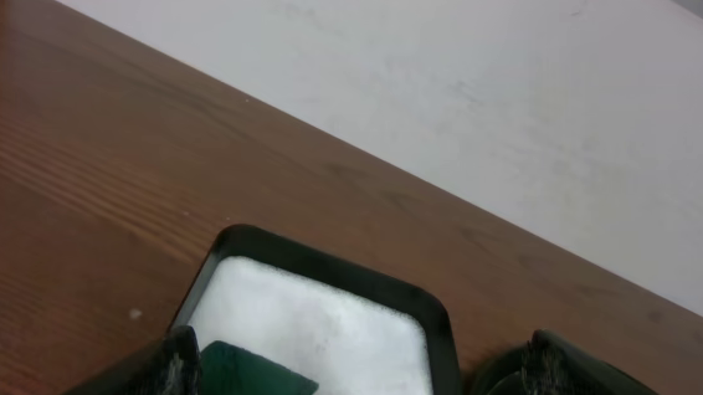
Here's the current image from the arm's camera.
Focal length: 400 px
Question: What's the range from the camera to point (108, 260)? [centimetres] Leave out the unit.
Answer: 27.5

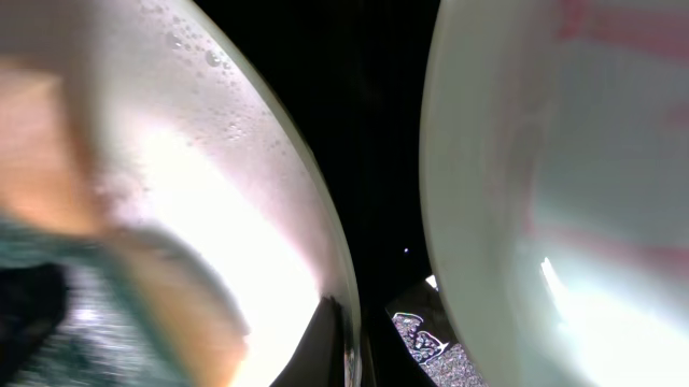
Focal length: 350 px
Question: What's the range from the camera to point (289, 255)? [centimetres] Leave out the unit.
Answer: 9.2

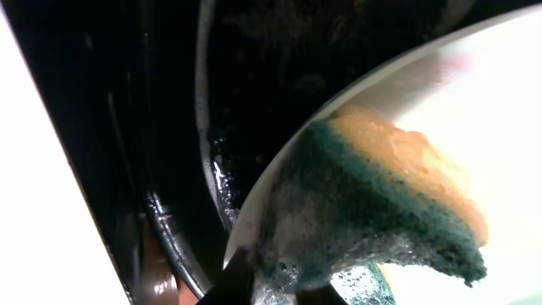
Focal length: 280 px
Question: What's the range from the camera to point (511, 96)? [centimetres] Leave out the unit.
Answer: 9.3

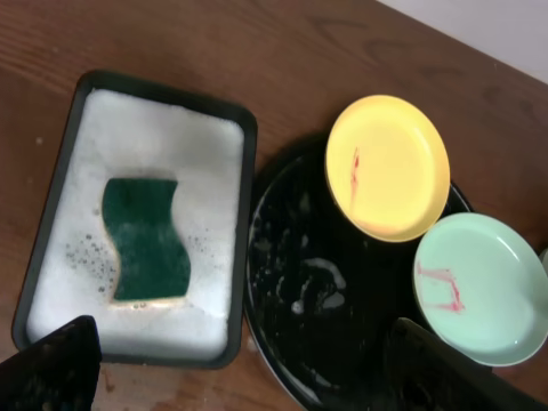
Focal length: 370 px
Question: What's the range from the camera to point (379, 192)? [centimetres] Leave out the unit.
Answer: 47.9

